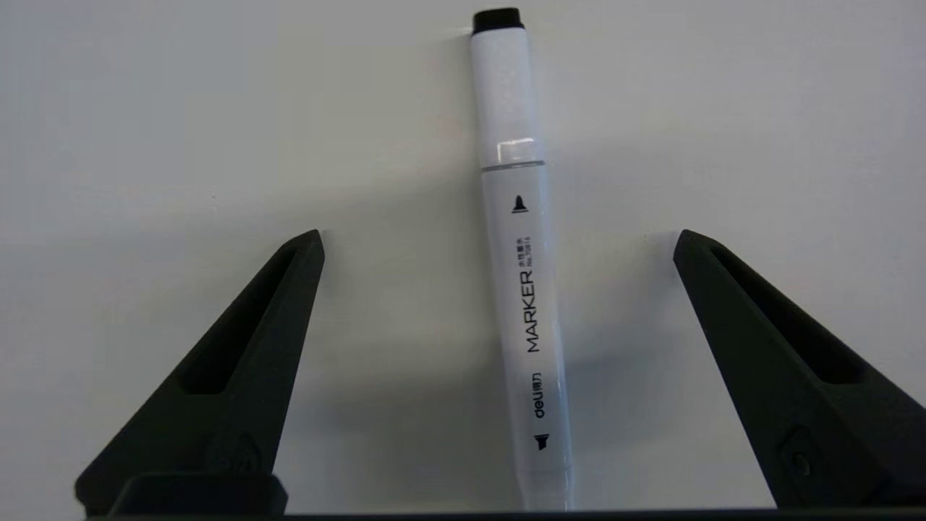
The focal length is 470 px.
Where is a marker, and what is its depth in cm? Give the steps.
Pixel: (517, 253)
Edges: (490, 262), (553, 257)
Span in the image = √((553 - 490)² + (262 - 257)²) = 63 px
Actual span ≈ 1.6 cm
Depth = focal length × actual span / span in the image = 470 × 1.6 / 63 = 11.9 cm
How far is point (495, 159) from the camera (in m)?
0.117
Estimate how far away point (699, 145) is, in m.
0.134
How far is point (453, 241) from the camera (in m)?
0.134
